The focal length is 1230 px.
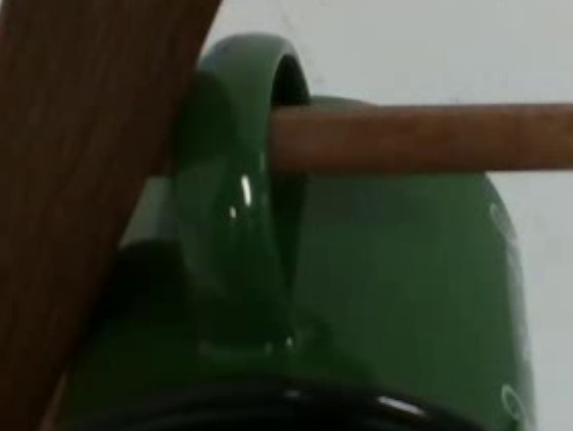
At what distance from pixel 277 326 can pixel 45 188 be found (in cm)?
3.8

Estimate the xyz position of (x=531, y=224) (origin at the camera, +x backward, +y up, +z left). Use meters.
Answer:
(-0.372, -0.003, -0.075)

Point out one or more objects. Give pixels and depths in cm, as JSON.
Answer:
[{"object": "short round wooden peg", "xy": [441, 139], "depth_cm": 16.0}]

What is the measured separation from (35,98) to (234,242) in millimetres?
32

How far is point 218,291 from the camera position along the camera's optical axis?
0.510 ft

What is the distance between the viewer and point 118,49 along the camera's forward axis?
0.154 meters

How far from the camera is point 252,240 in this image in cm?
15.3

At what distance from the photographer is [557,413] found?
1.074 feet

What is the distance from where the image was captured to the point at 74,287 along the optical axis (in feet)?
0.603

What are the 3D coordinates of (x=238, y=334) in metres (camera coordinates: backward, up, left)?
(-0.158, -0.015, 0.006)

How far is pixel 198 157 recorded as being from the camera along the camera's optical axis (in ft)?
0.512

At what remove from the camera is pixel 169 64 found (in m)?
0.155

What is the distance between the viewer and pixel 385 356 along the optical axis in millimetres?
162

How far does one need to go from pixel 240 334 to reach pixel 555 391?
19.4cm
